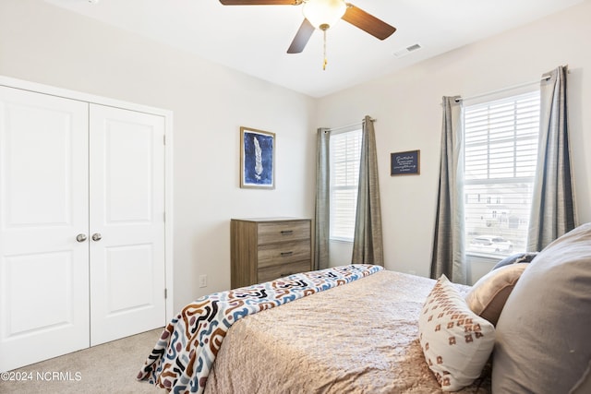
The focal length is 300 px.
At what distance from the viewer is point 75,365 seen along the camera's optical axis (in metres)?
2.13

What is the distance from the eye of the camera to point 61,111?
7.52ft

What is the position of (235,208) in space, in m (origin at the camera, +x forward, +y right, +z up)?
(3.38, -0.68, -0.14)

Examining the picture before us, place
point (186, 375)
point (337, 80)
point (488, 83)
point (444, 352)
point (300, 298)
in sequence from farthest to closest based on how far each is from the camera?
point (337, 80)
point (488, 83)
point (300, 298)
point (186, 375)
point (444, 352)

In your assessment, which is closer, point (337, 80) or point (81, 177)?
point (81, 177)

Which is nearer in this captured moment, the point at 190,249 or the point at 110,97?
the point at 110,97

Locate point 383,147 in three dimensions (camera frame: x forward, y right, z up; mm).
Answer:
(3494, 1029, 582)

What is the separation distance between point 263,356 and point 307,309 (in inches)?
15.4

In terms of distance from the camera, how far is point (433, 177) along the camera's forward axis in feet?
10.1

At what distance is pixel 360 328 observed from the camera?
4.20 feet

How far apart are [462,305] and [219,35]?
2751mm

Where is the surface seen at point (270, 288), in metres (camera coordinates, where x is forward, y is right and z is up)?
(1.72, -0.15, -0.52)

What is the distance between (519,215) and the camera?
2.54 meters

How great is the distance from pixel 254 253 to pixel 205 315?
160 cm

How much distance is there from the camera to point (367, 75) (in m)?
3.48

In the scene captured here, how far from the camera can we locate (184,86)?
9.80 ft

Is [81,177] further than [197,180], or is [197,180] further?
[197,180]

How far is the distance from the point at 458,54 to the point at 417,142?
89cm

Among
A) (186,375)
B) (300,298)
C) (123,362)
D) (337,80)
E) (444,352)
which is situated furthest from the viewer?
(337,80)

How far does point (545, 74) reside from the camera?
237 cm

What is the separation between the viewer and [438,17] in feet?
7.81

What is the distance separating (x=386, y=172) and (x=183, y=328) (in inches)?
108

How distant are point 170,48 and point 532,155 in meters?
3.37
